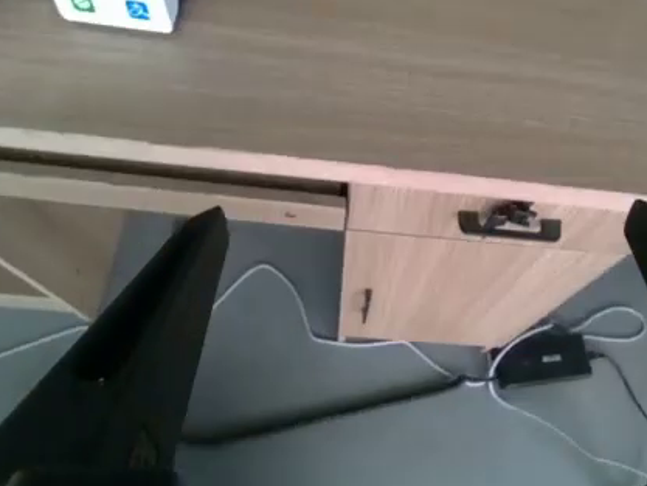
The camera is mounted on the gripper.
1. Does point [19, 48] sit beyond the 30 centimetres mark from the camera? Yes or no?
Yes
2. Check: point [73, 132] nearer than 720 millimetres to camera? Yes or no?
Yes
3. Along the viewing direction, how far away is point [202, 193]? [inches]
The depth is 18.7 inches.
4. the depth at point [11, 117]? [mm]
Roughly 401 millimetres from the viewpoint.
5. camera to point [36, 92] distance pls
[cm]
Estimated at 41.0 centimetres.
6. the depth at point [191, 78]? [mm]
Approximately 420 millimetres.
